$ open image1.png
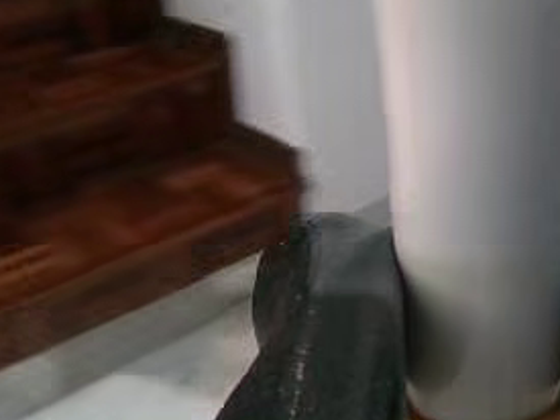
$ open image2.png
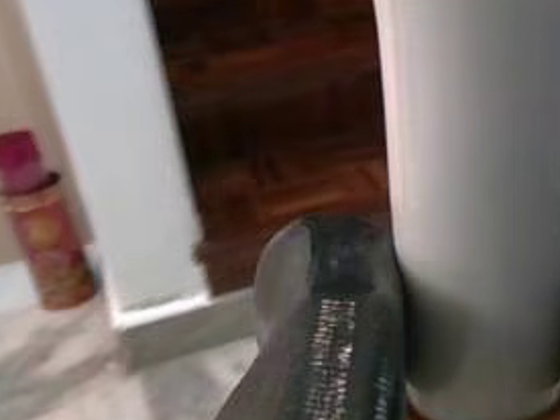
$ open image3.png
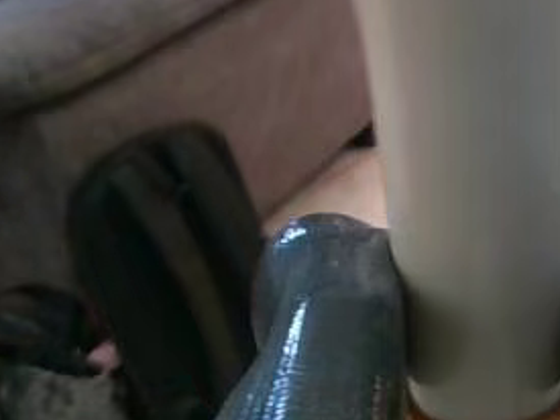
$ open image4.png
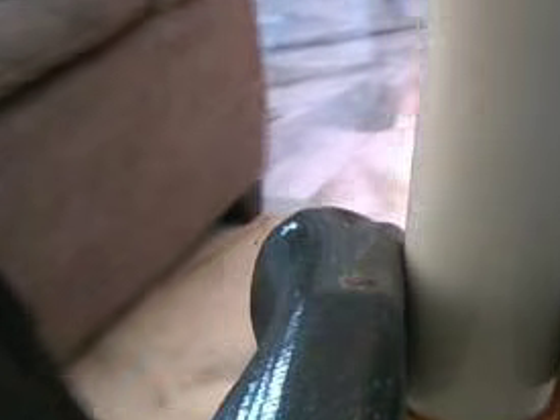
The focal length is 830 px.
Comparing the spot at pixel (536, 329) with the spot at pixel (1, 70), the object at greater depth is the spot at pixel (1, 70).
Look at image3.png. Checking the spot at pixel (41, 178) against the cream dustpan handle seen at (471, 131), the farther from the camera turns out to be the spot at pixel (41, 178).
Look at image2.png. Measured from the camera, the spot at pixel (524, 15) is 2.6 in away.
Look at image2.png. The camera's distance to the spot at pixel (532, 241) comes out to 3.1 in.
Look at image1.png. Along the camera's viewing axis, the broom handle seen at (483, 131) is 2.9 in out.
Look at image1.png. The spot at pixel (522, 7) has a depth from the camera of 2.6 in.
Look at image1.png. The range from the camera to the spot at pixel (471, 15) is 2.6 in.
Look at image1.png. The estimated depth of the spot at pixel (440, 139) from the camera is 3.0 in.
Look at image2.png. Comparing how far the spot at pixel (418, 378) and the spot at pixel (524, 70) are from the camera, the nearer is the spot at pixel (524, 70).
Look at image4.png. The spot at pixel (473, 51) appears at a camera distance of 2.7 in.
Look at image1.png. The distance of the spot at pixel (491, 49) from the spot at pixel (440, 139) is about 0.4 in.
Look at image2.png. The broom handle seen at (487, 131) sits 2.9 in from the camera.
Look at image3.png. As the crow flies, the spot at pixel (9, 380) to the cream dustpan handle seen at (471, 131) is 41.8 in.
